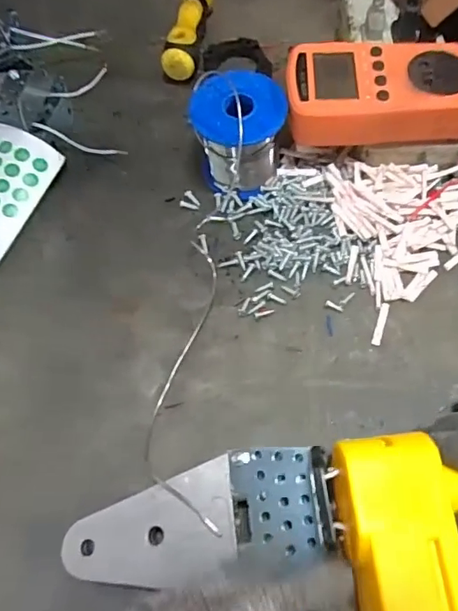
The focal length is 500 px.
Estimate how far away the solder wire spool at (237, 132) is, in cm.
35.0
